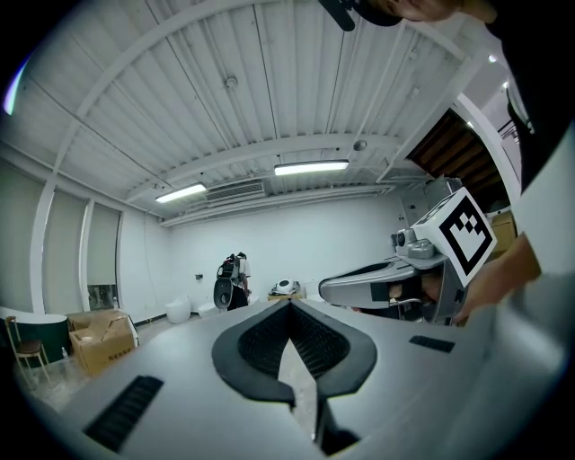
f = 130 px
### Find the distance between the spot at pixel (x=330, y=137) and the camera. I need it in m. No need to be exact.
1.76 metres

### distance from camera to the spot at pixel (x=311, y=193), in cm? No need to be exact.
287 centimetres

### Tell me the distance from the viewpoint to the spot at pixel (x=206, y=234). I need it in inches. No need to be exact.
128 inches

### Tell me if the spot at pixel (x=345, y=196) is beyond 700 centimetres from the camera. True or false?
False

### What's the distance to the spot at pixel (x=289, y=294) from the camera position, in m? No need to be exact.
2.16 metres

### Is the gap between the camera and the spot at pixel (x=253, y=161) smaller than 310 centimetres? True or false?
True

